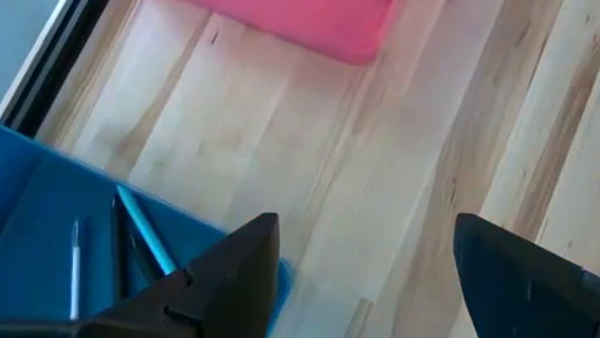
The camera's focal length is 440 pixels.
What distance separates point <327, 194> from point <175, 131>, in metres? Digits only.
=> 0.139
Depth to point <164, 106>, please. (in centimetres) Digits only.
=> 38.0
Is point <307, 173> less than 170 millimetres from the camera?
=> no
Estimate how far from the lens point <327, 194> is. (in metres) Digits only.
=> 0.344
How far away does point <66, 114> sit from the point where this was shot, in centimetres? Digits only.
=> 39.3
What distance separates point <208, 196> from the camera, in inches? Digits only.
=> 14.2
